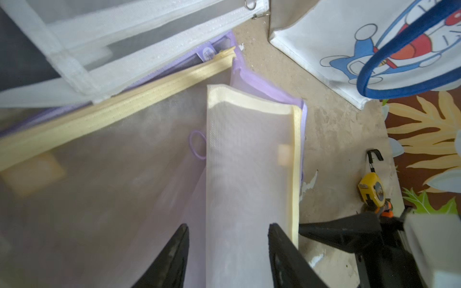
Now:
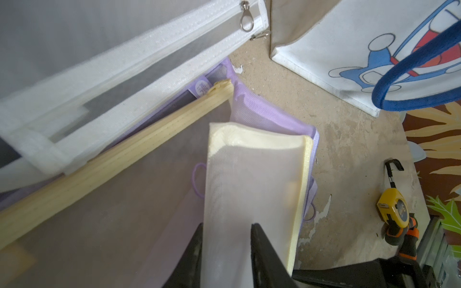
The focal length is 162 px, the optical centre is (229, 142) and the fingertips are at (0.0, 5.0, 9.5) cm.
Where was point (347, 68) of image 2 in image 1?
[336, 56]
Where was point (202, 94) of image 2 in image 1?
[208, 59]
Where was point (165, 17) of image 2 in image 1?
out of view
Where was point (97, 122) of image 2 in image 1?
[121, 61]
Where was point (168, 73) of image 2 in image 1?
[181, 32]
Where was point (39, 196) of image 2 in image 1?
[72, 116]
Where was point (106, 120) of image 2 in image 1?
[129, 61]
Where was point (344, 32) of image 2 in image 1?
[334, 20]
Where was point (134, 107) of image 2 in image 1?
[152, 55]
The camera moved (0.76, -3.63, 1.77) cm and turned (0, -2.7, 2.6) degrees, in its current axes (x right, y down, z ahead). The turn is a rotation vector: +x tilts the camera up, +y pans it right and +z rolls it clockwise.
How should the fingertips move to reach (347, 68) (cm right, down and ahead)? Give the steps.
In image 1: (336, 56)
Lens distortion: small, but non-square pixels can throw off triangulation
Depth: about 23.2 cm
Right of the camera: about 16.9 cm
Down from the camera: about -10.0 cm
From the fingertips = (right, down, depth) - fingertips = (16.9, -10.0, 23.2) - (0.0, 5.0, 9.5) = (16.9, -15.0, 13.7) cm
Between the fingers? no
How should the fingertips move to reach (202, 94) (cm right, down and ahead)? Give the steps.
In image 1: (208, 59)
Lens distortion: small, but non-square pixels can throw off triangulation
Depth: about 14.2 cm
Right of the camera: about -2.4 cm
Down from the camera: about -3.9 cm
From the fingertips = (right, down, depth) - fingertips = (-2.4, -3.9, 14.2) - (0.0, 5.0, 9.5) = (-2.4, -8.9, 4.7) cm
Between the fingers? no
